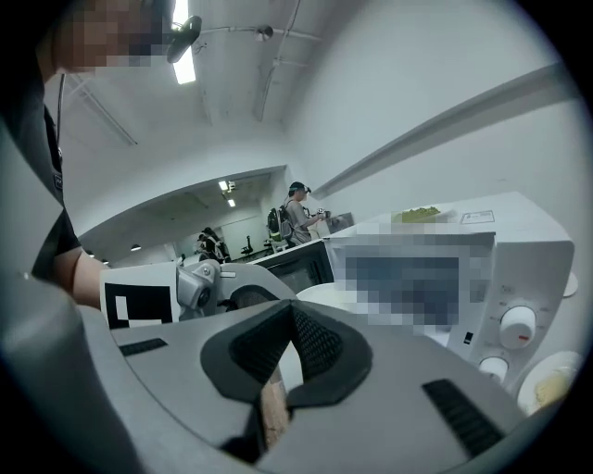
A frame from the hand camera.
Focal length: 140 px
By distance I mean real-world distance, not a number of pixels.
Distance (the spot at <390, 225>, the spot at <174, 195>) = 2834 millimeters
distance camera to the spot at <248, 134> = 2115 millimeters
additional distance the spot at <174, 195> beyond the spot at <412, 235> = 1725 millimeters
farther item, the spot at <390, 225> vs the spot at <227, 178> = the spot at <227, 178>
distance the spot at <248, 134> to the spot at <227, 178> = 889 millimeters
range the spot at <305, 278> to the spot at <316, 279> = 34 millimeters
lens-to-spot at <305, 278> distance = 387 millimeters
